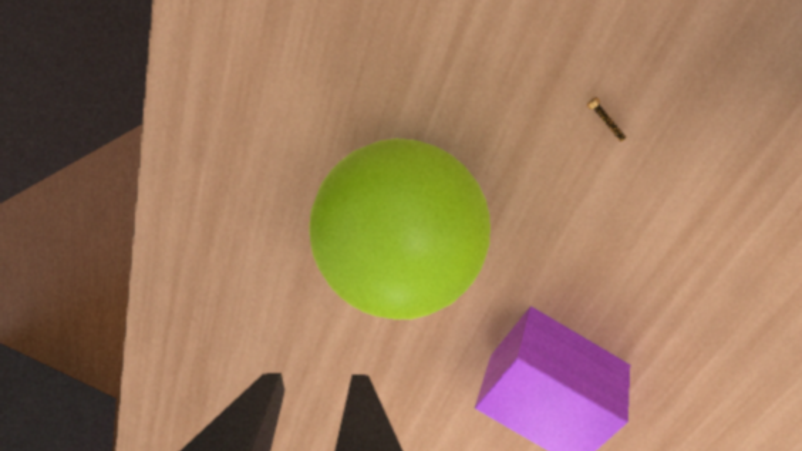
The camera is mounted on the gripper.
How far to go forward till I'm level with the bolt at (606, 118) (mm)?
133 millimetres.
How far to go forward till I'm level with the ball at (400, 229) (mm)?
91 millimetres.
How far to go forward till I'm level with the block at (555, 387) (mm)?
97 millimetres.
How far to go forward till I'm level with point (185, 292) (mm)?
177 millimetres.
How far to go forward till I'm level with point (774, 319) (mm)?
113 millimetres.
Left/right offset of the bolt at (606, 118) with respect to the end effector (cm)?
7.7 centimetres to the right.
